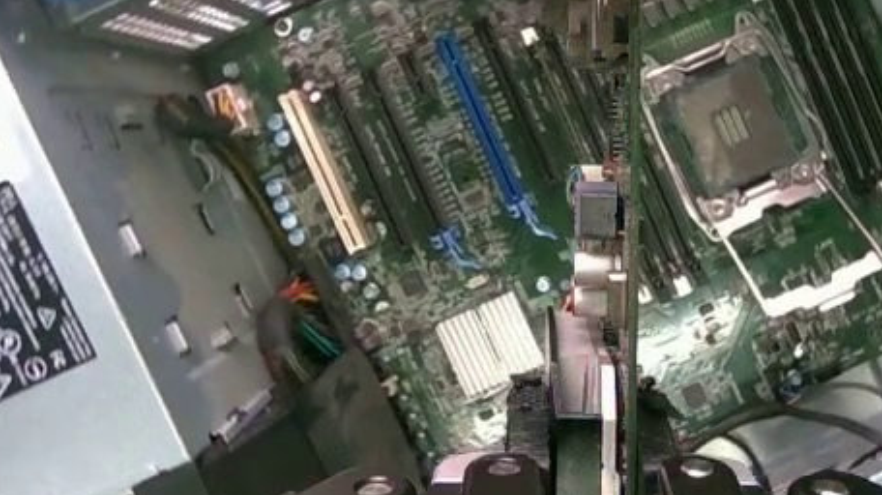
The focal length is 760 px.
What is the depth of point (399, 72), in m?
0.386
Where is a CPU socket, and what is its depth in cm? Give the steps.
Pixel: (730, 118)
Endpoints: (697, 51), (770, 207)
Size in pixels = sqrt((770 - 697)^2 + (207 - 51)^2) = 172 px
Physical size: about 8.7 cm
Depth = focal length * physical size / size in pixels = 760 * 8.7 / 172 = 38.4 cm
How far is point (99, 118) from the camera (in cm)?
28.2
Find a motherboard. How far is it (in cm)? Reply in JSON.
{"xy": [420, 126], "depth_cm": 38.7}
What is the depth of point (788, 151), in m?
0.389
